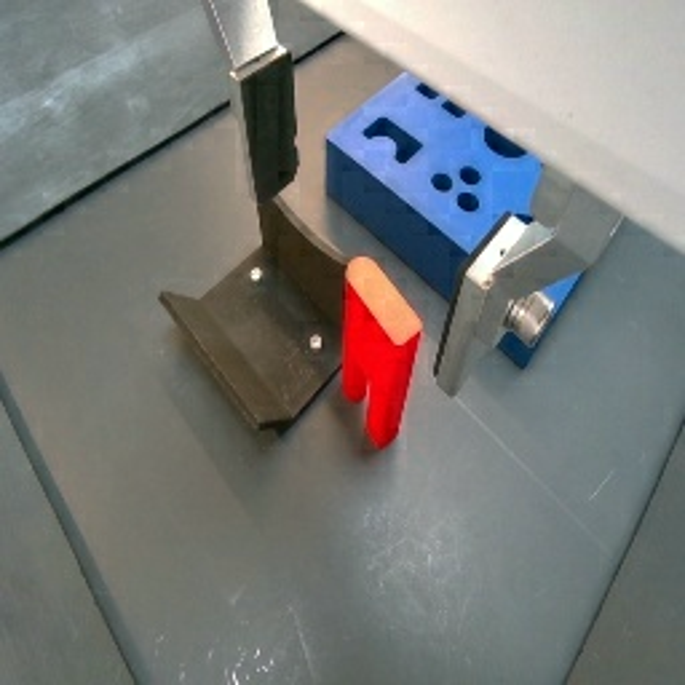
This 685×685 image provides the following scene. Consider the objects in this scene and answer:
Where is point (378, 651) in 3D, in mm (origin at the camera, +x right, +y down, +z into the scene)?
(26, 139, 248)

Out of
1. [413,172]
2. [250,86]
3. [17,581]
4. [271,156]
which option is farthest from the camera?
[413,172]

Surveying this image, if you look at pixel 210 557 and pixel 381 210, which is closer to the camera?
pixel 210 557

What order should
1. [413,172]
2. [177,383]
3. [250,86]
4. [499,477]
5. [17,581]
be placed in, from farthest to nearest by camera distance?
[413,172], [177,383], [499,477], [17,581], [250,86]

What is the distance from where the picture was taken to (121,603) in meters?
0.26

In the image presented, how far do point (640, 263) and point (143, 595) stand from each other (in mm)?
459

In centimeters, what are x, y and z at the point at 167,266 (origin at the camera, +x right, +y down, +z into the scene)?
(-15.2, -5.2, 37.9)

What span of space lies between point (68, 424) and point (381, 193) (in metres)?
0.28

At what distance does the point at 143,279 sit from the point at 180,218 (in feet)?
0.21

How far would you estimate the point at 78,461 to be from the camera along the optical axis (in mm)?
298

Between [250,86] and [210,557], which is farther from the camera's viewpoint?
[210,557]

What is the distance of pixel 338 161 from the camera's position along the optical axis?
15.29 inches

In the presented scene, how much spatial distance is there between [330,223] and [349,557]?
234 millimetres

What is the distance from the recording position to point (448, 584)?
26.5 cm

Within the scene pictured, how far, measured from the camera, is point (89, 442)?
0.998 ft

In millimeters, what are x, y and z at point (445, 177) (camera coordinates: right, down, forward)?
(96, -108, 363)

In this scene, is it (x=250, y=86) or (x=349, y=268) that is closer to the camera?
(x=250, y=86)

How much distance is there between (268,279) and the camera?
364 millimetres

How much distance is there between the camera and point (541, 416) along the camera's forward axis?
317 mm

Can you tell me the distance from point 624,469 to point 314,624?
23.5 centimetres

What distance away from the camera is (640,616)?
23.7 cm

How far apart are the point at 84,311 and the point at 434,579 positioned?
12.69 inches

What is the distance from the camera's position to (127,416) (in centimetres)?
31.4
